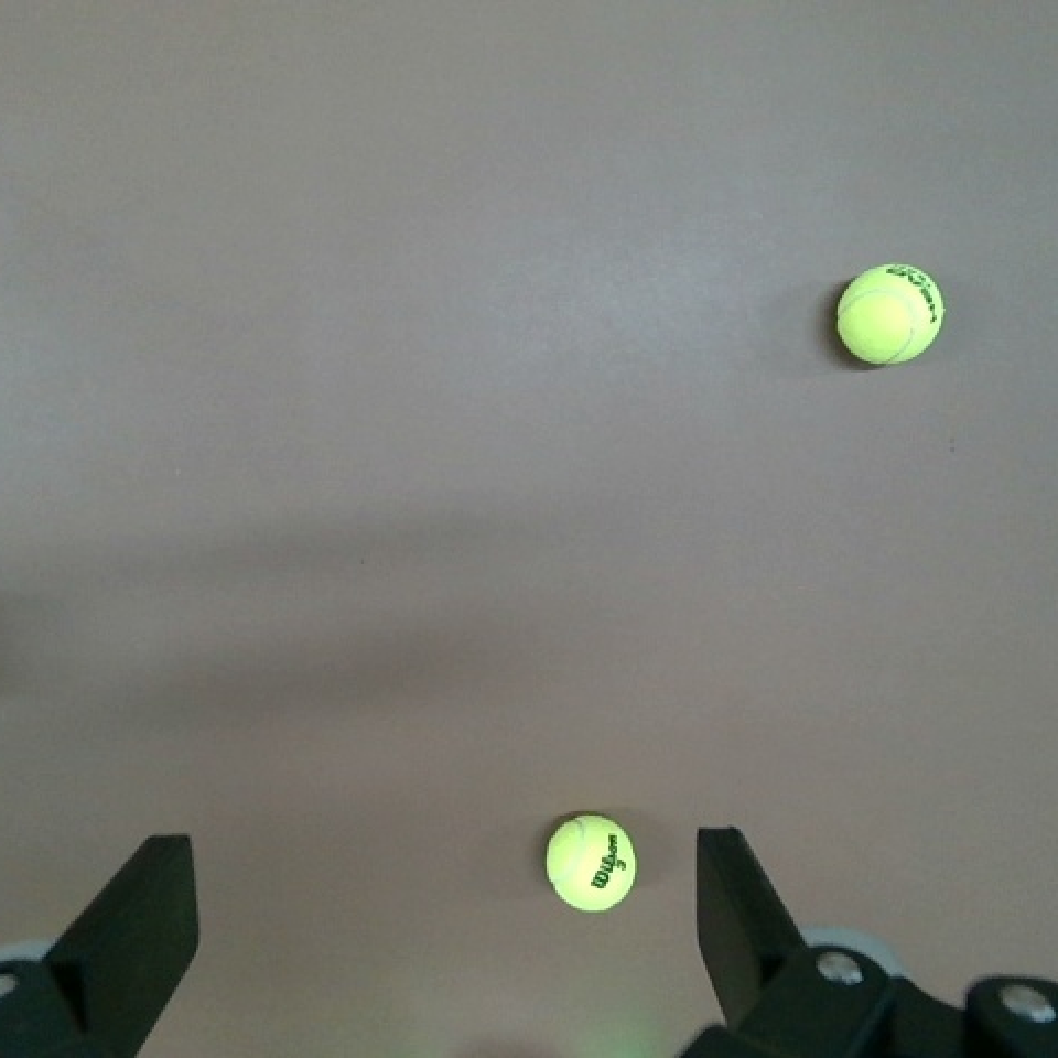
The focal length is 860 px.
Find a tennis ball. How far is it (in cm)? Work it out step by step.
Location: (891, 303)
Edges: (838, 315), (942, 315)
Apparent span = 942 - 838 = 104 px
Physical span ≈ 6.6 cm
Distance from the camera = focal length * physical span / apparent span = 860 * 6.6 / 104 = 54.6 cm
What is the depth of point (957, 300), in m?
0.613
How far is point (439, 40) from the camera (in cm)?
59.1
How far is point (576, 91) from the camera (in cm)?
59.5
